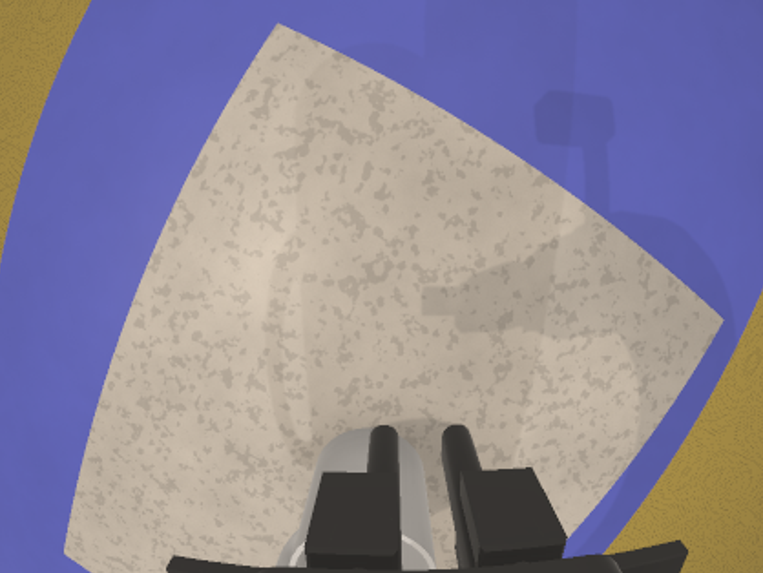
(1) How far apart are the jaw tips and point (444, 208) in cm?
Solution: approx. 16.3 cm
(2) Report fingertip-to-point (435, 482) range. (Unit: cm)
Solution: approx. 17.8 cm
(3) How far are you from point (575, 84)? Measure from the fingertips. (Unit: cm)
Solution: approx. 24.8 cm
